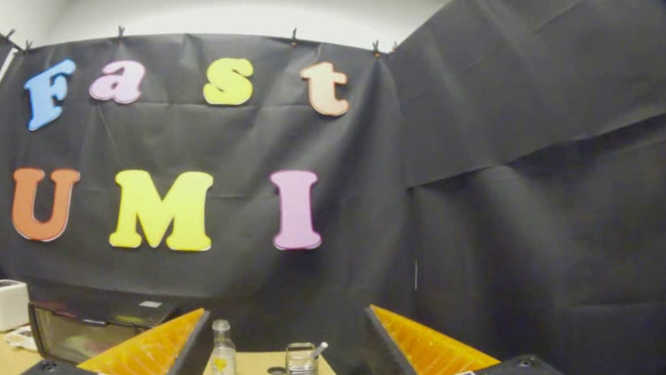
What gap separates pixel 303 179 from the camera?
1.054 m

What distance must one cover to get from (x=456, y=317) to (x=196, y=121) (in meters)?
1.179

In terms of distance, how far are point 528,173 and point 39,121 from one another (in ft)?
5.491

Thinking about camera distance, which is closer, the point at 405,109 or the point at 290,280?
the point at 290,280

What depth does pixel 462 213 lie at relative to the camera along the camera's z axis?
89.1 centimetres

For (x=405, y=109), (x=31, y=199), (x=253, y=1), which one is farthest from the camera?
(x=253, y=1)

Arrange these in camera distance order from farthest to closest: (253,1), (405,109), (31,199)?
(253,1), (405,109), (31,199)

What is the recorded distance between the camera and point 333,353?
92.1cm

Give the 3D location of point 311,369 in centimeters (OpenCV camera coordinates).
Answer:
(-2.9, 48.7, 59.0)

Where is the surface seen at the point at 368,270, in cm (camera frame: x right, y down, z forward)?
(13.4, 33.4, 104.1)

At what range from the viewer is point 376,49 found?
1.347 metres

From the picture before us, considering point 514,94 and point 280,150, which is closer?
point 514,94

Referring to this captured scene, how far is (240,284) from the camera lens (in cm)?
89.8

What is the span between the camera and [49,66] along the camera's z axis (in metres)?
0.765

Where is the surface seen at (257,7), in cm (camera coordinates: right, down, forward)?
(-43.6, -136.7, 161.5)

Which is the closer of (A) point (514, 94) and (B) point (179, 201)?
(A) point (514, 94)

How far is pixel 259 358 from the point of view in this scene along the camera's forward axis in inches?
28.20

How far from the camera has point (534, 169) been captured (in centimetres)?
65.4

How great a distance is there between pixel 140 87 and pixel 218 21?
0.928 meters

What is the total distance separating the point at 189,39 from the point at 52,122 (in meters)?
0.715

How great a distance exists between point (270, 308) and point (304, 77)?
101.5 centimetres

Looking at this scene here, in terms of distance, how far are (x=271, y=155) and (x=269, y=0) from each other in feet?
4.854

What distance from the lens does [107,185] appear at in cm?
82.1
